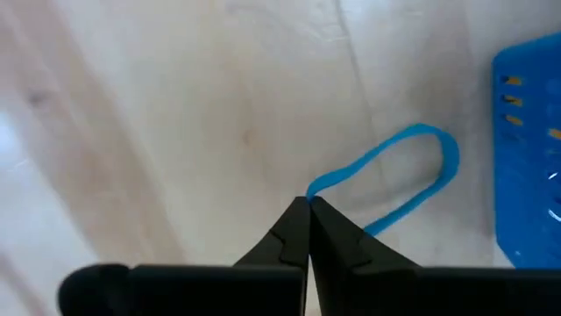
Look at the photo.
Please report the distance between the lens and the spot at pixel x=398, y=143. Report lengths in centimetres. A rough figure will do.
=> 12 cm
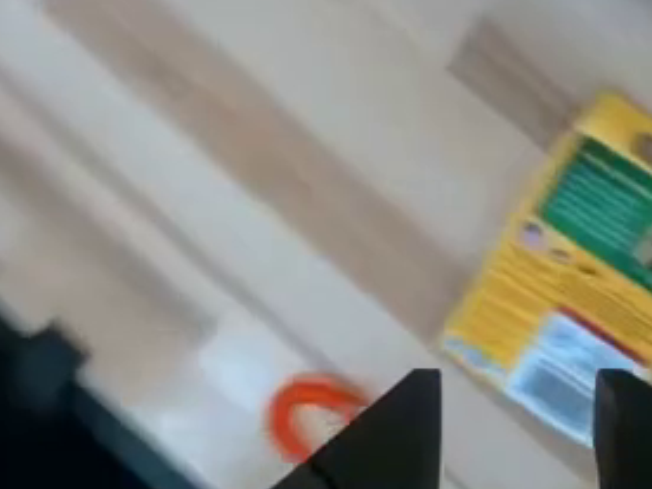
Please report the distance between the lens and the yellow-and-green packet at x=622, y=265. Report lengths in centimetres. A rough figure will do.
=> 25 cm
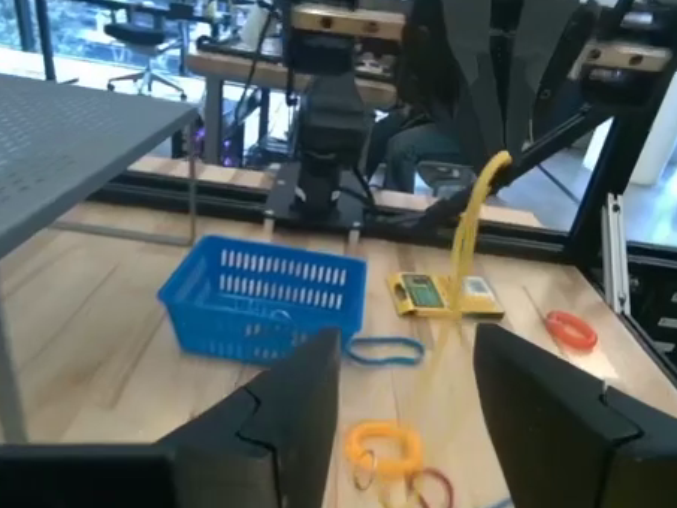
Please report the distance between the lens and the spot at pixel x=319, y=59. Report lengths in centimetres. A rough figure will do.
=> 23 cm
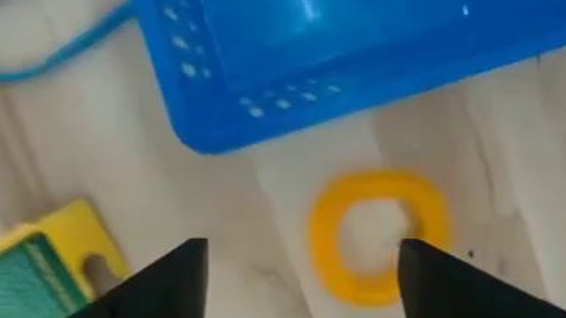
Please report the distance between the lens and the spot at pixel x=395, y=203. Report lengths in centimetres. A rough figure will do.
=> 18 cm
